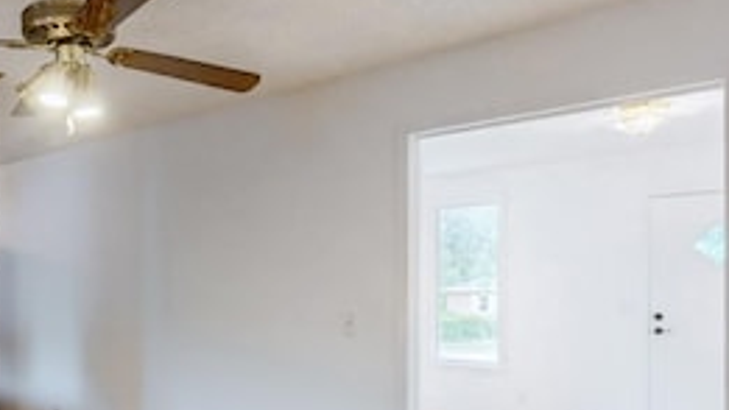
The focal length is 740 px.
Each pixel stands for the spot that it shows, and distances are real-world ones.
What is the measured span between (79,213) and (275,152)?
6.56 ft

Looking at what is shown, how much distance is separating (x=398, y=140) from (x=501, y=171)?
3850 mm

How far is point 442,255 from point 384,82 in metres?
4.16

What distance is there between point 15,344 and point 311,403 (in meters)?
3.24

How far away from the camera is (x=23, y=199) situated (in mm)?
5895

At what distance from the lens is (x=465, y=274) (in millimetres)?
7799

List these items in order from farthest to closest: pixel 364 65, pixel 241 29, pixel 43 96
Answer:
1. pixel 364 65
2. pixel 241 29
3. pixel 43 96

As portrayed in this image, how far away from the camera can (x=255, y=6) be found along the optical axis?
118 inches

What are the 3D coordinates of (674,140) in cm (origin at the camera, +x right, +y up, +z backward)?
(233, 46, -678)

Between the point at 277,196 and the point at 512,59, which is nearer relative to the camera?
the point at 512,59

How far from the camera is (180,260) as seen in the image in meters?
4.77

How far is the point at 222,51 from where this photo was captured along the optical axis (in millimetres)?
3469

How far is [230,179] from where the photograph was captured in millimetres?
4557

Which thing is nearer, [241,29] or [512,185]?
[241,29]

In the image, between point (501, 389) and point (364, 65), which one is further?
point (501, 389)

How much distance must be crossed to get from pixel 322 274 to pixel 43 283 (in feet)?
9.34

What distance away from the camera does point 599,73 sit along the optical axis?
3.42 meters

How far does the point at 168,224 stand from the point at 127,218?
47cm

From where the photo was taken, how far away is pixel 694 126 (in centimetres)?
639

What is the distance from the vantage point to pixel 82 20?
2.20 metres

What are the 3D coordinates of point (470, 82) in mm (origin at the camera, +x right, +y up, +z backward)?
(436, 546, -3724)

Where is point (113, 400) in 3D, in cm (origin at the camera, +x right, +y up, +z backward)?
(-183, -143, -508)

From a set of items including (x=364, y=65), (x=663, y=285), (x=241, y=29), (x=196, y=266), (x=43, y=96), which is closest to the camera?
(x=43, y=96)
